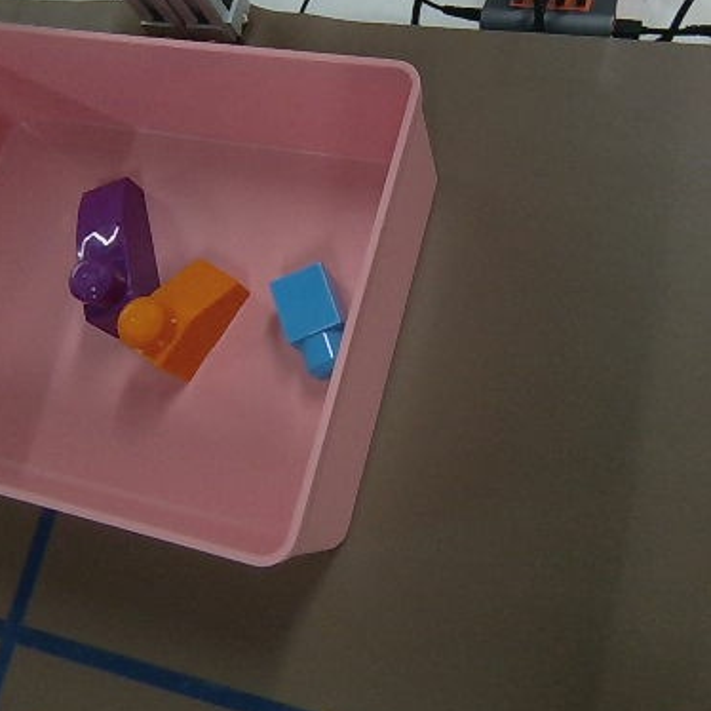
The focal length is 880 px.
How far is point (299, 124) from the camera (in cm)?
50.8
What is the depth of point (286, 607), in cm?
45.2
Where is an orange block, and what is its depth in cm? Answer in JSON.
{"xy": [173, 326], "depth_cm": 46.8}
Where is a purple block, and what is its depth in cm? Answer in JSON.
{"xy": [115, 272], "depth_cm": 47.6}
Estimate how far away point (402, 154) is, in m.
0.413
